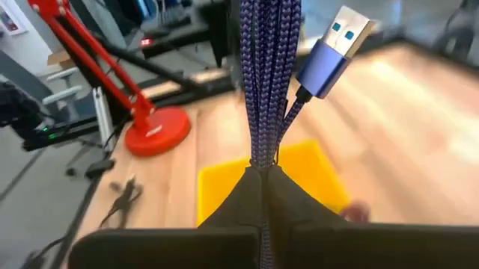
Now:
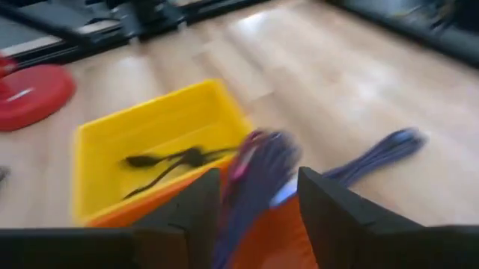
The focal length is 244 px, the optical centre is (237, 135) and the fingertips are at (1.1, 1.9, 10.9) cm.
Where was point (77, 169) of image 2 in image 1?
[200, 206]
